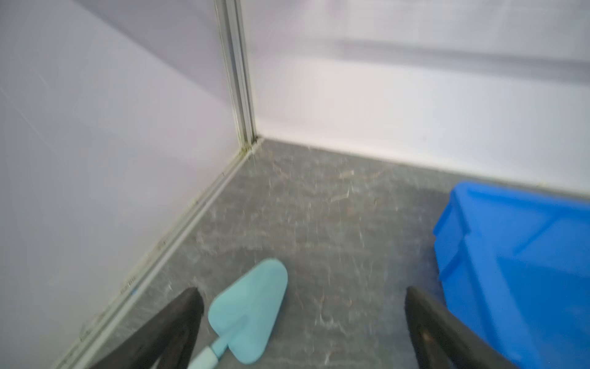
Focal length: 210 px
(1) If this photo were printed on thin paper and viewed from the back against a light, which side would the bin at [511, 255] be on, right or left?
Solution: left
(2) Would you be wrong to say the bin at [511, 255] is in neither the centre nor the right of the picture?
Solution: yes
